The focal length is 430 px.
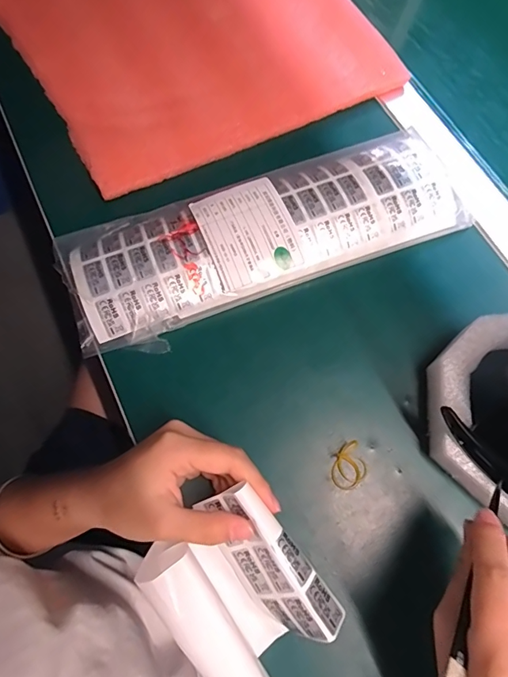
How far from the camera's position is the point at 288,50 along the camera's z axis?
1.533 feet

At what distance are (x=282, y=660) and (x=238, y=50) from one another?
0.56 metres

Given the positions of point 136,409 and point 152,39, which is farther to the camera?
point 152,39

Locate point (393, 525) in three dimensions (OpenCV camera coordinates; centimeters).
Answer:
(10.1, 13.6, 30.9)

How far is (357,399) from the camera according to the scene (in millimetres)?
342

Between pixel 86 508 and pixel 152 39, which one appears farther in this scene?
pixel 152 39

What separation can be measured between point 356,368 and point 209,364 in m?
0.12

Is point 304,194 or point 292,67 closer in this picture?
point 304,194

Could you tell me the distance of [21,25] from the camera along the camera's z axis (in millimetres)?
466

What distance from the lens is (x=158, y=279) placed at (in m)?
0.34

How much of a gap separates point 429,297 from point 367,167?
0.13 meters

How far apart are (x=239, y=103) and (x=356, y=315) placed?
9.60 inches

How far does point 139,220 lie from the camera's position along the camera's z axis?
38.0cm

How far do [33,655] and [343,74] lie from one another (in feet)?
1.78

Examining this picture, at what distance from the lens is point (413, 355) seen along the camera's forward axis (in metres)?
0.35

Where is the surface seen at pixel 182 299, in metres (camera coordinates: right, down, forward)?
(-0.058, -0.032, 0.350)

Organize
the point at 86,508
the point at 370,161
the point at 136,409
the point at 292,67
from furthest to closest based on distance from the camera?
the point at 292,67 > the point at 370,161 > the point at 136,409 > the point at 86,508

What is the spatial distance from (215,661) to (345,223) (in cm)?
32.0

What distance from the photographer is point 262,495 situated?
0.26 m

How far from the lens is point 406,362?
34.5 cm

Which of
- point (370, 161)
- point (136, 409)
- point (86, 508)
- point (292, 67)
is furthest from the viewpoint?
point (292, 67)

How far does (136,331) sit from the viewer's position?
0.35 metres

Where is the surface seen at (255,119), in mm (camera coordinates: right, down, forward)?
(1, -215, 417)
